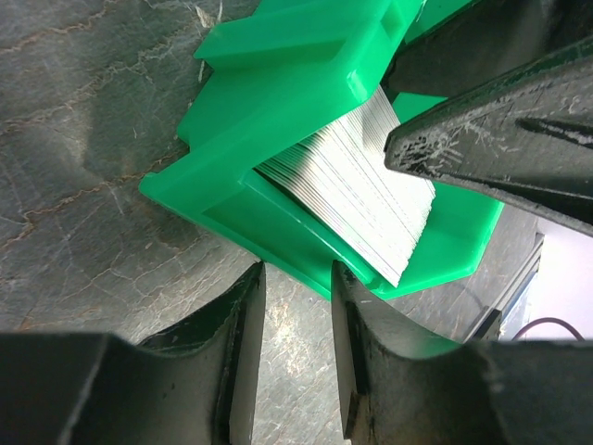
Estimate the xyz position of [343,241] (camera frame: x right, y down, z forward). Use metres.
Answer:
(0.016, 0.007, 0.138)

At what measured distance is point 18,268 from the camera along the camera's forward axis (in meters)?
0.108

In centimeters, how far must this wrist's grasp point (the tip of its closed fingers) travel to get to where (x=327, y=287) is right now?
1.7

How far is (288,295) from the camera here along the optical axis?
0.196 metres

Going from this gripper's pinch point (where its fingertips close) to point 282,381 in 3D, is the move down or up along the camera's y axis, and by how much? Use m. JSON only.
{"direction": "down", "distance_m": 0.072}

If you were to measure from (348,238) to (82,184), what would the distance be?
89 millimetres

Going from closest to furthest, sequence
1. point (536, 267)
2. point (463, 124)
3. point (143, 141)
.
point (463, 124), point (143, 141), point (536, 267)

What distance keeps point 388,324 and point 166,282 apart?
9.4 centimetres

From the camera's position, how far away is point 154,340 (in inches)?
2.85

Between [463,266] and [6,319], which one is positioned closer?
[6,319]

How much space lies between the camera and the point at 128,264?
5.15 inches

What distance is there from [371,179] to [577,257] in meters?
0.636

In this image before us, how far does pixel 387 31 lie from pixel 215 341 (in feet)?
0.244

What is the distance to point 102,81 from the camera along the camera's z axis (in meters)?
0.111

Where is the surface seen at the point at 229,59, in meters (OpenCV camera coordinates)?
(-0.023, -0.052, 0.115)

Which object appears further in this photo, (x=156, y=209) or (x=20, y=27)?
(x=156, y=209)

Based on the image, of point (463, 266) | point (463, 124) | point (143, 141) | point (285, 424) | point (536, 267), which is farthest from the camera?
point (536, 267)

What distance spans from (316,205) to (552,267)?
2.238 feet

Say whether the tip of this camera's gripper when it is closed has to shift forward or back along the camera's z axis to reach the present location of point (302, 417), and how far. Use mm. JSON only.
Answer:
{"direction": "forward", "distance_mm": 87}

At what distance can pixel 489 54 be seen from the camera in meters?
0.136

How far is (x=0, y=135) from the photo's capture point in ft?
0.320

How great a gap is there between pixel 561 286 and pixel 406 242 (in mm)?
638

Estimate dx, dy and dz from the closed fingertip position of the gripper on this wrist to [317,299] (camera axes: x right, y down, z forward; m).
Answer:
(0.011, 0.025, 0.066)

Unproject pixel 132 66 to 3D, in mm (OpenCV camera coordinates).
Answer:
(-55, -51, 116)

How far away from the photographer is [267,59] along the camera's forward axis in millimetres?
102

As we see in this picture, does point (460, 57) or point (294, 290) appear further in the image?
point (294, 290)

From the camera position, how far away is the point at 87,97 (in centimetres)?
10.9
